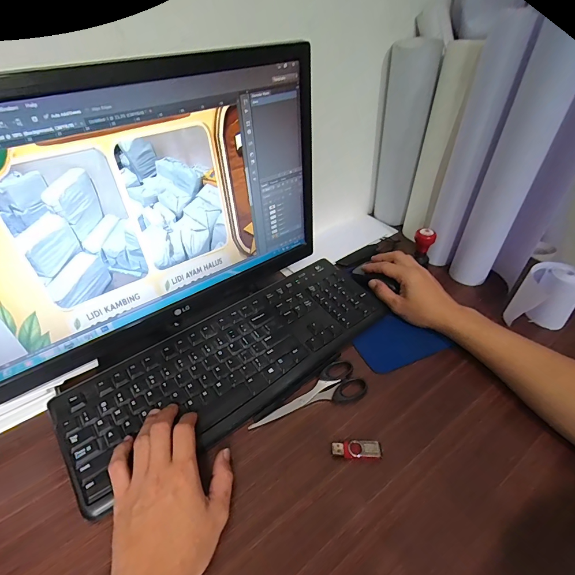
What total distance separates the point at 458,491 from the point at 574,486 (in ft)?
0.395

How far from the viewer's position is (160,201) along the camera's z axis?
0.345 metres

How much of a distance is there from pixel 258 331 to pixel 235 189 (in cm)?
19.4

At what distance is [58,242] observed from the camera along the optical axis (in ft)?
1.006

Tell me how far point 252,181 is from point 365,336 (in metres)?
0.265

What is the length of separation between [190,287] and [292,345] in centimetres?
15.6

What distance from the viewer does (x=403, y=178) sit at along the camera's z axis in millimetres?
654

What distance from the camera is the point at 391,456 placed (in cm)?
37.2

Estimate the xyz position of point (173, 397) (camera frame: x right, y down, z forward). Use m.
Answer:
(-0.135, 0.130, 0.398)

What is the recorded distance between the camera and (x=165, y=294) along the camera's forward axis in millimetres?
401

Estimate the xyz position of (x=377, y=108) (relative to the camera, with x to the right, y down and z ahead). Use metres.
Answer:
(0.163, -0.325, 0.609)

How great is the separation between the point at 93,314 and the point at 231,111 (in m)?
0.258

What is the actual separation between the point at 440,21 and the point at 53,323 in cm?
67.6

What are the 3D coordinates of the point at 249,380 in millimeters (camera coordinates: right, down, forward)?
(-48, 116, 419)

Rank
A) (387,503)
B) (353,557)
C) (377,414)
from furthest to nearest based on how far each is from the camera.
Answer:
(377,414) → (387,503) → (353,557)

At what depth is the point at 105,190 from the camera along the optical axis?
1.017 ft

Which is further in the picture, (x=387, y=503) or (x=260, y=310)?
(x=260, y=310)

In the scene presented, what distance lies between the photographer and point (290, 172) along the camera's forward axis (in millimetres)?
429

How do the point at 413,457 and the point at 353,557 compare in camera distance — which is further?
the point at 413,457

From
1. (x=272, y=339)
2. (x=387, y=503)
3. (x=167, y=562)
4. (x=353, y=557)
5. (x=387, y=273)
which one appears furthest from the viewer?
(x=387, y=273)

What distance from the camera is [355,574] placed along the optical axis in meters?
0.299

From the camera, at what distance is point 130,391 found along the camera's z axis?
0.400m

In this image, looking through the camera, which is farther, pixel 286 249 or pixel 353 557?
pixel 286 249
